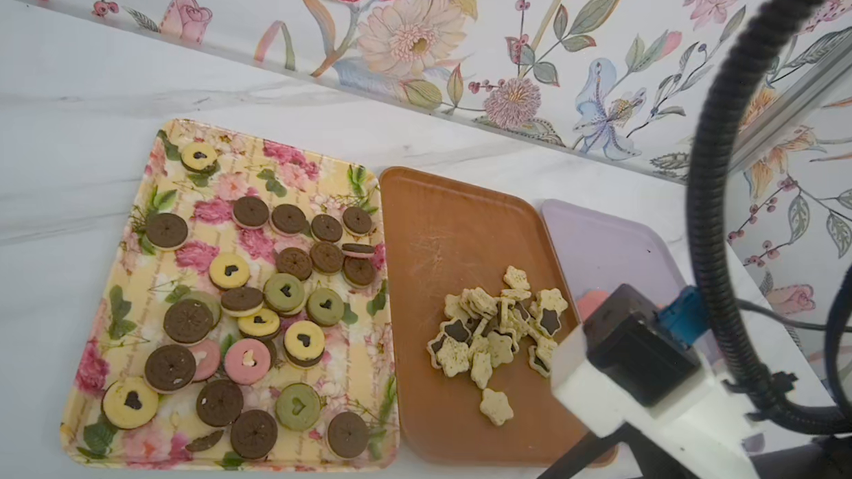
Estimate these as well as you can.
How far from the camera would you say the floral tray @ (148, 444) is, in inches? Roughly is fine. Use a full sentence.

The floral tray @ (148, 444) appears at a camera distance of 11 in.

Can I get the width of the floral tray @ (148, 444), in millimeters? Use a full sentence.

Side to side, the width of the floral tray @ (148, 444) is about 216 mm.

